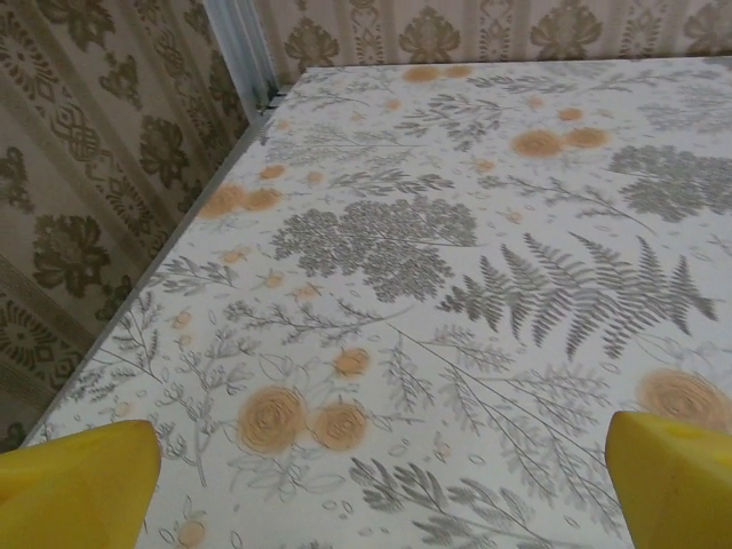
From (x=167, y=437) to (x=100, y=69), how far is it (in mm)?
303

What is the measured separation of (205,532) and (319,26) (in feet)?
1.663

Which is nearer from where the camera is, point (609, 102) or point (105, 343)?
point (105, 343)

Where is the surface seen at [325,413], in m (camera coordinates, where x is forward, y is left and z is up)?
(0.249, 0.025, -0.077)

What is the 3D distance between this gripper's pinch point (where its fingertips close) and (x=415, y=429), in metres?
0.151

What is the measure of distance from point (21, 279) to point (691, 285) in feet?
1.463

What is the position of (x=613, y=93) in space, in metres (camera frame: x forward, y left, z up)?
(0.412, -0.228, 0.170)

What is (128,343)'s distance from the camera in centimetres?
30.4

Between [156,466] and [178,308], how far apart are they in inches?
9.53

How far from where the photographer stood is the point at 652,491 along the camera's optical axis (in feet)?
0.258

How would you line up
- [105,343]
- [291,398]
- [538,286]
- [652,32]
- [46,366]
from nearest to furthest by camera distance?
1. [291,398]
2. [538,286]
3. [105,343]
4. [46,366]
5. [652,32]

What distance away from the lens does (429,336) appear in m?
0.271

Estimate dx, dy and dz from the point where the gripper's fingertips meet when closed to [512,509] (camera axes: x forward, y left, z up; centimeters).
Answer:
(11.0, -6.4, -7.3)

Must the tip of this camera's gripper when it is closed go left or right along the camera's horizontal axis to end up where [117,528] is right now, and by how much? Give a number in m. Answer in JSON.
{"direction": "left", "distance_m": 0.048}

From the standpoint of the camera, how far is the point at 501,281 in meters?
0.289

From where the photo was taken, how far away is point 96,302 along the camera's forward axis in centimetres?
37.7

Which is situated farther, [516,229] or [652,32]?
[652,32]

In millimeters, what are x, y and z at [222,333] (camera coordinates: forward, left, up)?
(297, 99, -39)

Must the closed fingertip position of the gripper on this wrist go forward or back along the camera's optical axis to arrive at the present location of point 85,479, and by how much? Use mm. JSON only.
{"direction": "back", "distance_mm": 21}

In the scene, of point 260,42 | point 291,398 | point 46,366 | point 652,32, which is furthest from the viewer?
point 260,42

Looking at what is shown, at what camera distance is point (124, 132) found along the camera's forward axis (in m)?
0.391

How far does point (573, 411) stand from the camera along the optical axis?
8.99 inches

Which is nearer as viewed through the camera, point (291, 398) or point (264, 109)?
point (291, 398)

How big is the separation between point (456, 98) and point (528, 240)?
0.208 m

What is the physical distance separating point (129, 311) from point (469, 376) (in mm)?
245

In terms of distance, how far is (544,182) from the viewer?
34.5cm

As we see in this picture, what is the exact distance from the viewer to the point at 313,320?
292 millimetres
